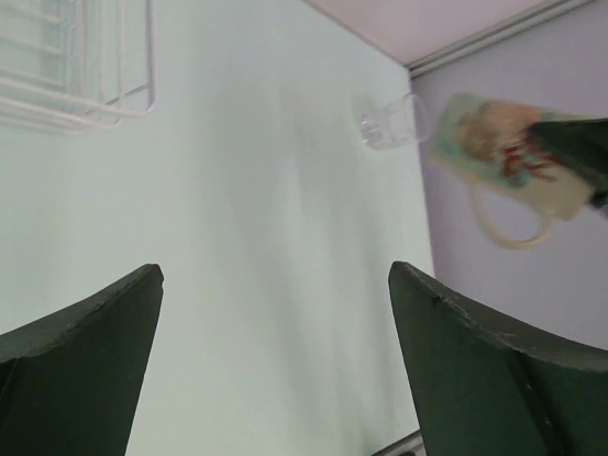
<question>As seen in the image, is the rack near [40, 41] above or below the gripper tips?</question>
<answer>above</answer>
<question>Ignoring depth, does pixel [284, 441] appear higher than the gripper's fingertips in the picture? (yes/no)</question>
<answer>no</answer>
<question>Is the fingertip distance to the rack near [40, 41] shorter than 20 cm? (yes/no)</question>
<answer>no</answer>
